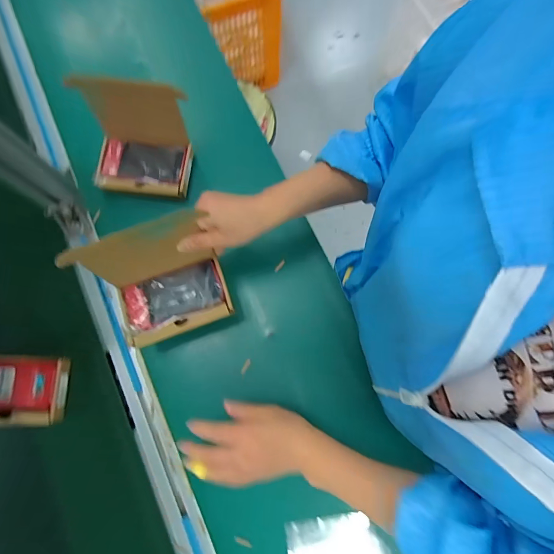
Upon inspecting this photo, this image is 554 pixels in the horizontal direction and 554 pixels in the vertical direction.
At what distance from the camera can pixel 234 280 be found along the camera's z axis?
503 millimetres

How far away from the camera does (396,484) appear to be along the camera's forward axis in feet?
1.099

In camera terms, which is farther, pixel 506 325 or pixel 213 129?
pixel 213 129

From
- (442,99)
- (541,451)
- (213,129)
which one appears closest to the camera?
(541,451)

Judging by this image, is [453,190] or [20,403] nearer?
[453,190]

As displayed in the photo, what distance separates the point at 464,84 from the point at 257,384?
0.401 metres

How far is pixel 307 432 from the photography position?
379 mm

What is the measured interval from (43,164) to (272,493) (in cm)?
52.1

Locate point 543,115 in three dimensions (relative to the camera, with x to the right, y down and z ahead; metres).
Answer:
(0.119, -0.072, 0.154)

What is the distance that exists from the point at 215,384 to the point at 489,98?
42.7 centimetres

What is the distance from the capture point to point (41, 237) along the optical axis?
1.866ft

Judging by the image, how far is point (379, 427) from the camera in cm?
43.1

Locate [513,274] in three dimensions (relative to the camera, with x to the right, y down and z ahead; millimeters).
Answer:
(115, -1, 167)

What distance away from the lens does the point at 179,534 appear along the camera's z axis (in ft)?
1.454

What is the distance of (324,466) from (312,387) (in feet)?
0.384

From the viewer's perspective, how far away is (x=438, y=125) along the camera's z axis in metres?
0.207

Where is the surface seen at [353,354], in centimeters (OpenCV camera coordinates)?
(10.5, 10.7, 47.3)

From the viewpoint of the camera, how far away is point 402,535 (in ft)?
1.007

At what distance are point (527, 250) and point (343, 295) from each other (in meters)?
0.334

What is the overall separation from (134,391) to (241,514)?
0.704 ft

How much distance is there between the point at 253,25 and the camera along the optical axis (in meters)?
1.311

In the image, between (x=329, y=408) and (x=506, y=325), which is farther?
(x=329, y=408)

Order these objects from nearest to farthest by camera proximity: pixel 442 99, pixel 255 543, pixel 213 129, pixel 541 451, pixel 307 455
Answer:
pixel 541 451, pixel 442 99, pixel 307 455, pixel 255 543, pixel 213 129
